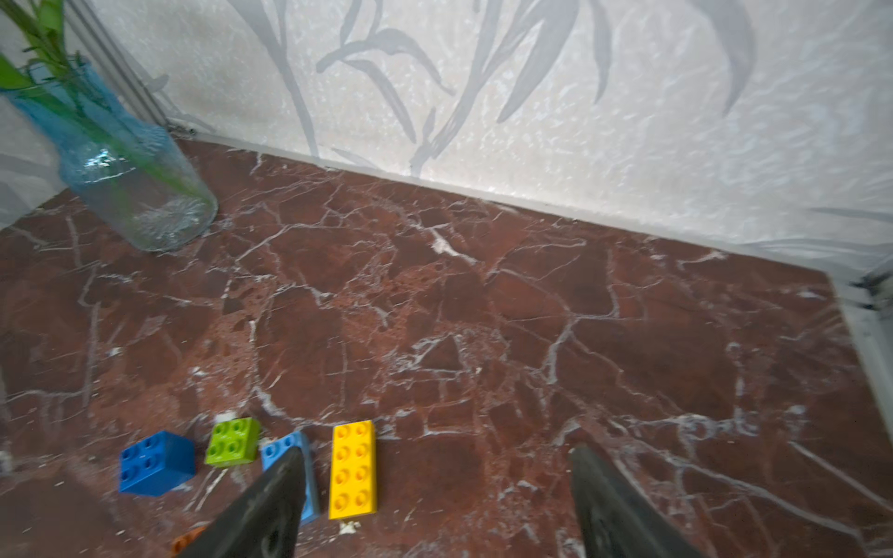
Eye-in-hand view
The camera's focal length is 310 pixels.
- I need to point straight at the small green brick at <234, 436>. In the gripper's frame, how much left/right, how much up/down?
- Left: 7.1 inches, down: 6.0 inches.
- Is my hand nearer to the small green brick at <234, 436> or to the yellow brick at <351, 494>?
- The yellow brick.
